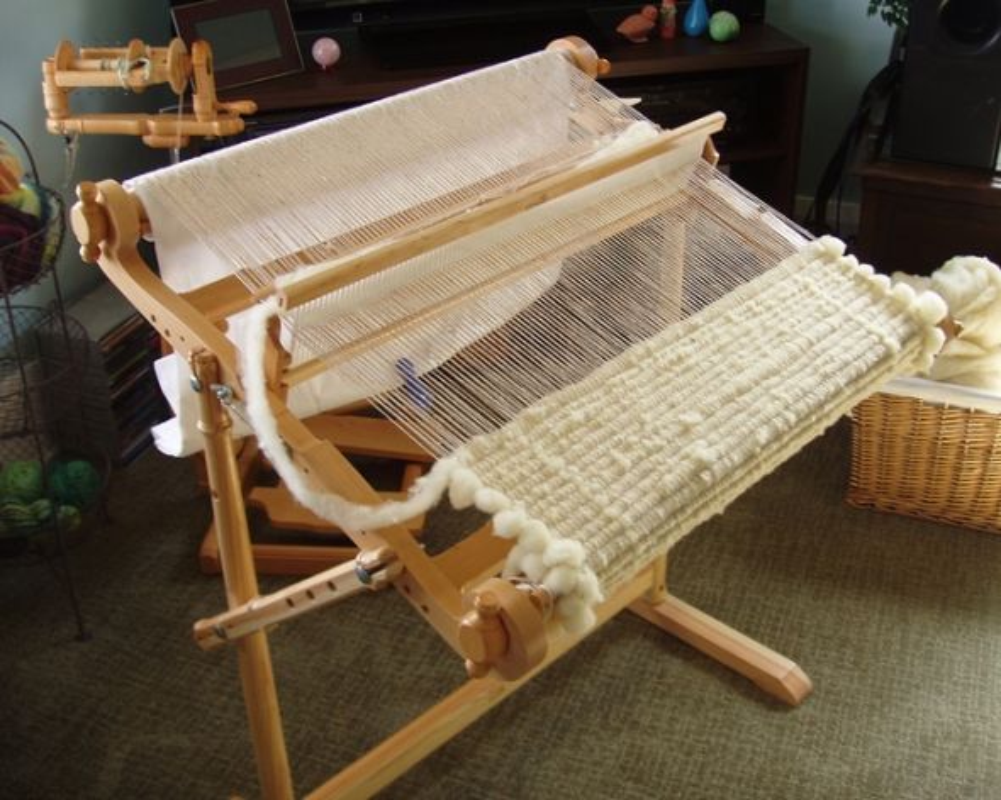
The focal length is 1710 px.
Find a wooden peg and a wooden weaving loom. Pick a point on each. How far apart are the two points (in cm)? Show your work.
Wooden peg: at (89, 222), depth ≈ 176.6 cm
Wooden weaving loom: at (501, 365), depth ≈ 181.7 cm
Difference in the image plane ≈ 44.9 cm
Depth difference = 181.7 - 176.6 = 5.1 cm
Straight-line distance = √(difference in the image plane² + depth difference²) = √(44.9² + 5.1²) = 45.2 cm
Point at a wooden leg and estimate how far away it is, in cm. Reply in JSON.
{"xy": [723, 643], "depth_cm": 233.0}
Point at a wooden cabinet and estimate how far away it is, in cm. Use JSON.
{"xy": [637, 70], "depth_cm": 294.8}
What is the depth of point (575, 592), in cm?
155.8
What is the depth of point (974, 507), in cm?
255.4
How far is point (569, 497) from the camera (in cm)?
162.9
